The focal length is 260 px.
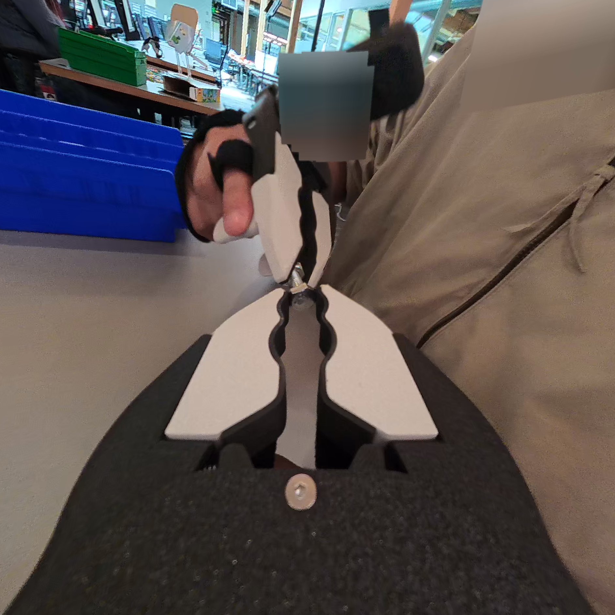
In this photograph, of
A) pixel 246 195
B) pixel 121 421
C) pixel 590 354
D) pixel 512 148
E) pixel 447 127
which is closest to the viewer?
pixel 121 421

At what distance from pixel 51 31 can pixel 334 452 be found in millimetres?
2204

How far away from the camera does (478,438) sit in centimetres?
6.2

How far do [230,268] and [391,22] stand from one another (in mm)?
4236

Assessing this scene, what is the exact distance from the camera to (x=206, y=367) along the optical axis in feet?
0.263

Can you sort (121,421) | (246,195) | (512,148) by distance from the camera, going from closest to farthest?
(121,421), (246,195), (512,148)

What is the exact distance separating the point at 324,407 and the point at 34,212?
41.8 cm

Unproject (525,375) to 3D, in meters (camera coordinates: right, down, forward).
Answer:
(0.166, 0.052, 0.202)

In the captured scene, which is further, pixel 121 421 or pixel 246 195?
pixel 246 195

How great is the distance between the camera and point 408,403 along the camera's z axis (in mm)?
70

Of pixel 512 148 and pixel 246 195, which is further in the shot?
pixel 512 148

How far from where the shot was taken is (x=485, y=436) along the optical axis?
63 mm

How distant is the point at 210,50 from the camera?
4.684 m

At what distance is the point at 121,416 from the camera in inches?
2.60

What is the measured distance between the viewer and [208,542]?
0.042m

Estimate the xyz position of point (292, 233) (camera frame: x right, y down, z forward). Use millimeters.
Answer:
(-8, -40, 143)

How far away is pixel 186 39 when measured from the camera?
1749 mm

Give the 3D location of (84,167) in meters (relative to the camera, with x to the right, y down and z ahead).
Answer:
(-0.239, -0.149, 0.280)

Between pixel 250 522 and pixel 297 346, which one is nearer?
pixel 250 522

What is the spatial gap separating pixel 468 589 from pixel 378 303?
31.8cm

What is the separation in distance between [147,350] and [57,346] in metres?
0.069

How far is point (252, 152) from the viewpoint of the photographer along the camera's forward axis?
0.156m

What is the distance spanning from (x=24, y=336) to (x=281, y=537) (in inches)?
11.73
